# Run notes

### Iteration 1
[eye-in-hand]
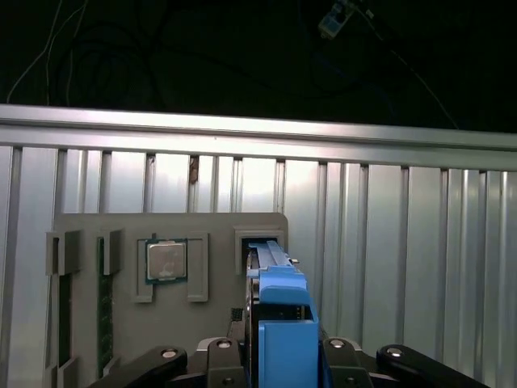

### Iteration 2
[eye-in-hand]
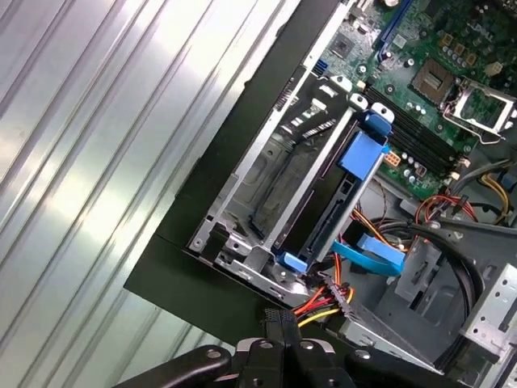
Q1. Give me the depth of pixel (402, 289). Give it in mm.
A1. About 328 mm from the camera.

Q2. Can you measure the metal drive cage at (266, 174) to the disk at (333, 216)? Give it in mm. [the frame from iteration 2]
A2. Around 154 mm, point to point.

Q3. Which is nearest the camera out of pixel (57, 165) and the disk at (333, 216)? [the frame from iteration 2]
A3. Going with the disk at (333, 216).

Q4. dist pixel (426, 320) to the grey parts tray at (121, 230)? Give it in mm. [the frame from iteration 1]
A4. Best guess: 295 mm.

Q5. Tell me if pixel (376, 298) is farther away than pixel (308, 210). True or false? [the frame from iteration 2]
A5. true

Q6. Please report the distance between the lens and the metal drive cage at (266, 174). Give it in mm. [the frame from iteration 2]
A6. Roughly 358 mm from the viewpoint.

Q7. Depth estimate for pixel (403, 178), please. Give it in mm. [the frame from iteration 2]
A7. Around 365 mm.

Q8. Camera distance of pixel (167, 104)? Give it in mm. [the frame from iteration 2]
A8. 342 mm or so.

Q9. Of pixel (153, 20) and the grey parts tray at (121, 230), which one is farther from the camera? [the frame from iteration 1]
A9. Pixel (153, 20) is the more distant one.

